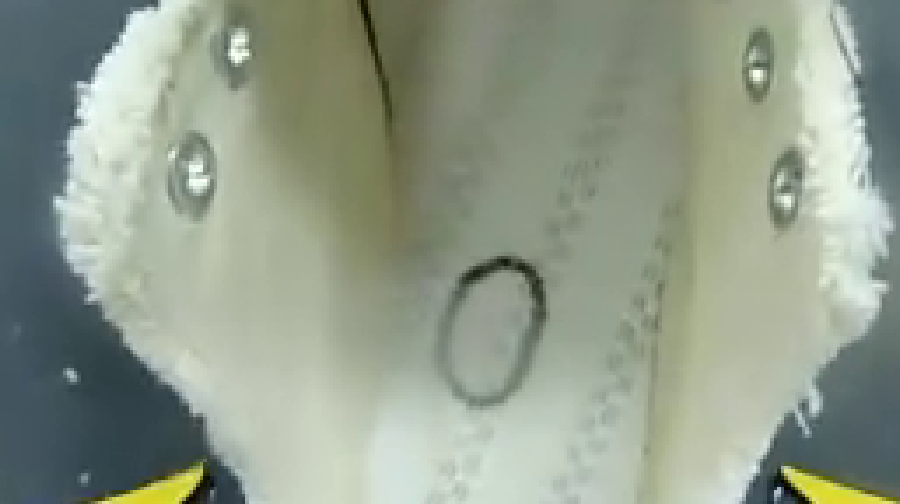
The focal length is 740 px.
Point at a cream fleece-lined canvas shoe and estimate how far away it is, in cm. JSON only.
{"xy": [471, 194], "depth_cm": 17.0}
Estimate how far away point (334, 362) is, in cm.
13.8
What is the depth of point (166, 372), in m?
0.082
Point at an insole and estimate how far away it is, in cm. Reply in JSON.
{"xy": [534, 29], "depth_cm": 17.5}
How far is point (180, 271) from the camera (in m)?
0.083
